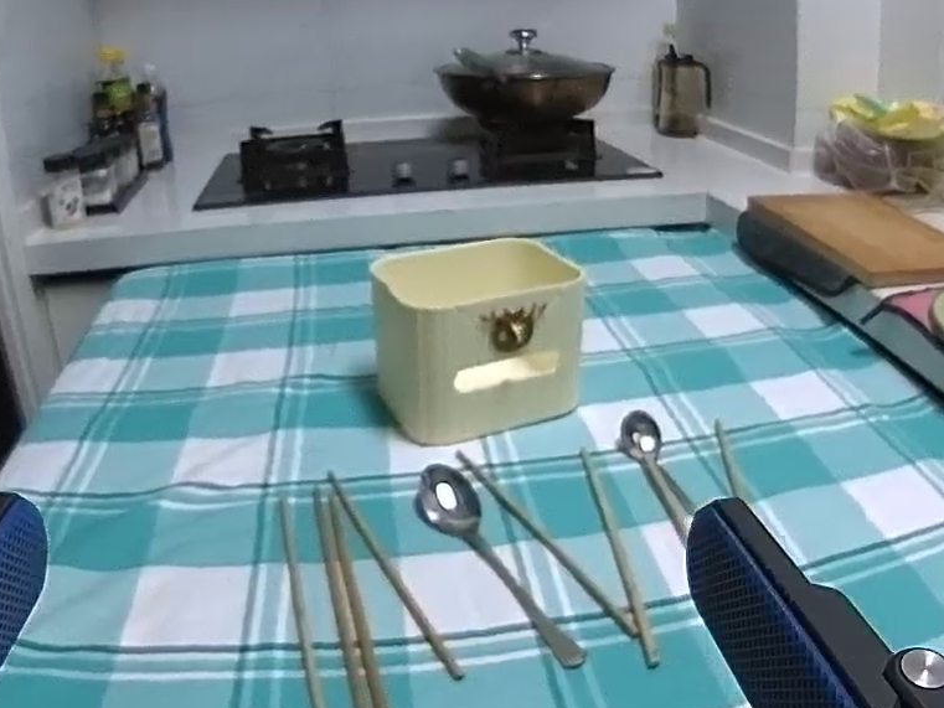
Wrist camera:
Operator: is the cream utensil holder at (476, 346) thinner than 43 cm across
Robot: Yes
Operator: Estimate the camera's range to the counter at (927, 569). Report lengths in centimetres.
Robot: About 38.9 cm from the camera.
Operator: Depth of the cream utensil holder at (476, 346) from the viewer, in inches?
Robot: 23.3 in or so.
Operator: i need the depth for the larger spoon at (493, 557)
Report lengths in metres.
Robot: It's roughly 0.477 m from the lens.
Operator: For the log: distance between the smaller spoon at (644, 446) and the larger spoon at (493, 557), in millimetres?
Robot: 180 mm or so.
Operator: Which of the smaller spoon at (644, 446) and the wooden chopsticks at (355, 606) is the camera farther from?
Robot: I think the smaller spoon.
